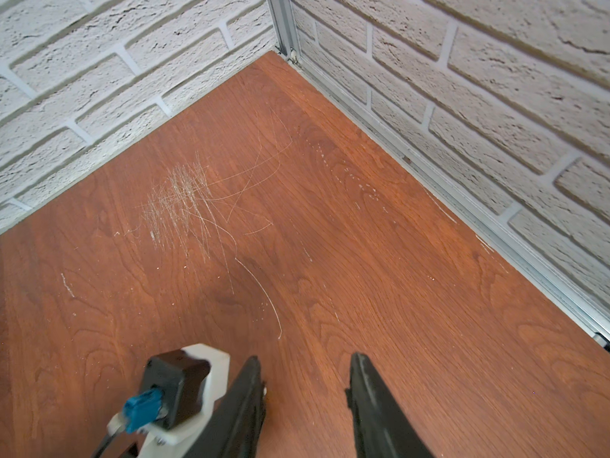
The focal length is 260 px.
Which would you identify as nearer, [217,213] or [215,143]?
[217,213]

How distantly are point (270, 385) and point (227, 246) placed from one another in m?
0.17

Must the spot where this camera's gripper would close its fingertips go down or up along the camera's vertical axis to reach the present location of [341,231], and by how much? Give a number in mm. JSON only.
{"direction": "up", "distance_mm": 47}

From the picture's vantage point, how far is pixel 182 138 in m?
0.45

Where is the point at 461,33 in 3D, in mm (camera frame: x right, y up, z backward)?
(149, 172, -237)

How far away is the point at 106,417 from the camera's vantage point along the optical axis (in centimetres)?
30.5

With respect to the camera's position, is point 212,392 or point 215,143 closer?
point 212,392

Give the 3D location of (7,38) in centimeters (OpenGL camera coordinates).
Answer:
(-39.4, 23.6, -34.3)

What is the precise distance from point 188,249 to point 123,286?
0.334 ft

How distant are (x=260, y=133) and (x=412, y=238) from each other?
0.28 metres

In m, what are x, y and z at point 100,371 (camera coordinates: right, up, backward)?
(-0.254, -0.166, -0.327)

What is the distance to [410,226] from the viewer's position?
12.64 inches

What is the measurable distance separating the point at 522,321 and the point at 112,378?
0.47 meters

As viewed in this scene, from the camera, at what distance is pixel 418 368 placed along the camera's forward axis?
10.37 inches

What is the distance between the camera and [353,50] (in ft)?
1.28

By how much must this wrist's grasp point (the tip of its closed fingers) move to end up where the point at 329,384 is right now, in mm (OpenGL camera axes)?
(24, -103, -177)

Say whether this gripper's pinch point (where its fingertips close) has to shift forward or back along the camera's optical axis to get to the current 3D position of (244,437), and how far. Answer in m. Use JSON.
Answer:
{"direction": "back", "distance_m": 0.025}

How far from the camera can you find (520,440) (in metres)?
0.23

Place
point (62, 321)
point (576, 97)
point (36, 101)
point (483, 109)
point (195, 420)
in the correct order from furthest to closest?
point (36, 101) > point (62, 321) > point (483, 109) > point (576, 97) > point (195, 420)

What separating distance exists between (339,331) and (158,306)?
23.8 centimetres

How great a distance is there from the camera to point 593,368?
23.9 centimetres

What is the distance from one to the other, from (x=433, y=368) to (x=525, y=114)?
0.800ft

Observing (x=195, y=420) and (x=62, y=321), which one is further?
(x=62, y=321)

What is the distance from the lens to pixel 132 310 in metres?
0.35

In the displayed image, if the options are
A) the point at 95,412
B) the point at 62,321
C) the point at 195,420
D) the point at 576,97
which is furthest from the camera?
the point at 62,321

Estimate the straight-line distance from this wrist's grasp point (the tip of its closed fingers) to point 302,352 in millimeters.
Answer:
208

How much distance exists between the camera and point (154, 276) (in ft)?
1.19
